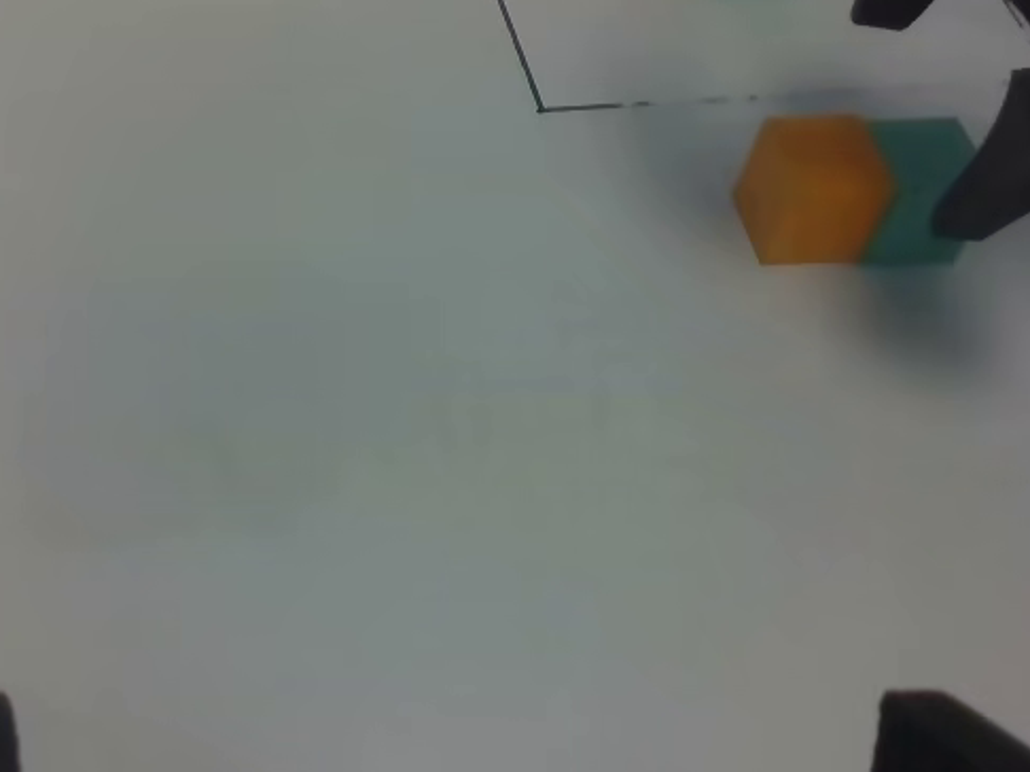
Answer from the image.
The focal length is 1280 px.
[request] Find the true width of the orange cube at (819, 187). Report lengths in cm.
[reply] About 6.2 centimetres
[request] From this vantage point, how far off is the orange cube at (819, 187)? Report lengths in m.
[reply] About 0.467 metres
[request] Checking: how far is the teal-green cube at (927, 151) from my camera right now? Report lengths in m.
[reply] About 0.478 metres
